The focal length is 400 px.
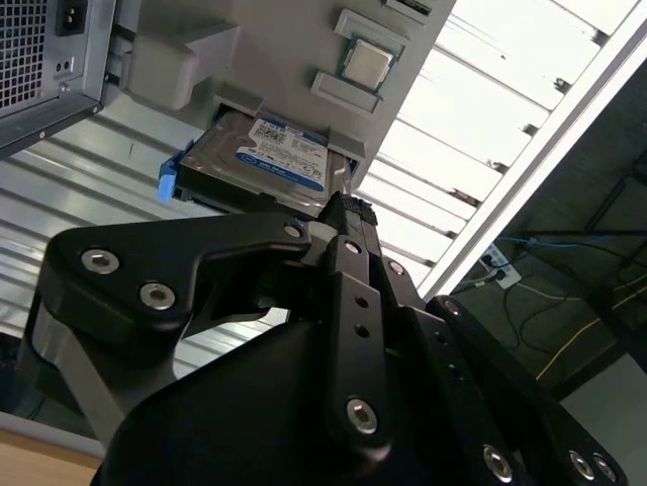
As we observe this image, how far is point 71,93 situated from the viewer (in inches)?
12.59

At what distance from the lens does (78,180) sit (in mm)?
393

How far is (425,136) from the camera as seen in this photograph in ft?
1.166

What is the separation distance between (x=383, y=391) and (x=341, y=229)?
3.05 inches

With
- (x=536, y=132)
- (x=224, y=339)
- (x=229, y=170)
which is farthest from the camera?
(x=224, y=339)

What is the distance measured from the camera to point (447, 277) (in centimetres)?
43.7

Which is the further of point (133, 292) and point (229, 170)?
point (229, 170)

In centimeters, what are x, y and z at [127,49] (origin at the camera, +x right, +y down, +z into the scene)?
(-15.9, -15.8, 32.6)

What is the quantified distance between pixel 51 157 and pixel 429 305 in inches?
15.92

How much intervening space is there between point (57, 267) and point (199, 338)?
464 millimetres

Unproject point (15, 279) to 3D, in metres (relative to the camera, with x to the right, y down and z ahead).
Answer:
(-0.359, 0.045, 0.465)

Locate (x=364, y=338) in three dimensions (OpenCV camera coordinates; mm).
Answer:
(9, 20, 82)

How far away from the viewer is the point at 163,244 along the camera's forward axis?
8.4 cm

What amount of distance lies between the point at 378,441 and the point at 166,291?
0.045 meters

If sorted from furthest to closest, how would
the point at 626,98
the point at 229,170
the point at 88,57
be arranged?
the point at 626,98 > the point at 88,57 > the point at 229,170

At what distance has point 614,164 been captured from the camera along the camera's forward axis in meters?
1.181

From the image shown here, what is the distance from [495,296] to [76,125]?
145.1 cm

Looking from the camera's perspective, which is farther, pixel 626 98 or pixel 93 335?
pixel 626 98

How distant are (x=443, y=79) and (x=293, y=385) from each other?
320 millimetres

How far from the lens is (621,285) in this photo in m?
1.401

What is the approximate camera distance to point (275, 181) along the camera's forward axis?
23.8 cm

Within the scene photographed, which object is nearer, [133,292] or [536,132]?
[133,292]

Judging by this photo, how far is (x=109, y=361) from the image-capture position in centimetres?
6.8
